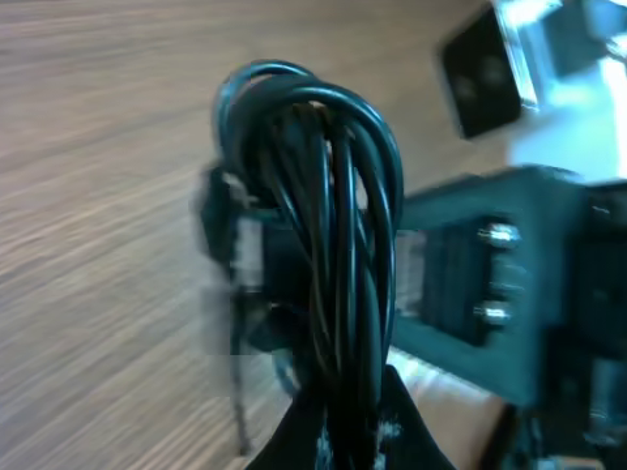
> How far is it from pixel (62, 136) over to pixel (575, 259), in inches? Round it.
11 in
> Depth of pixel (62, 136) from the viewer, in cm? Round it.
28 cm
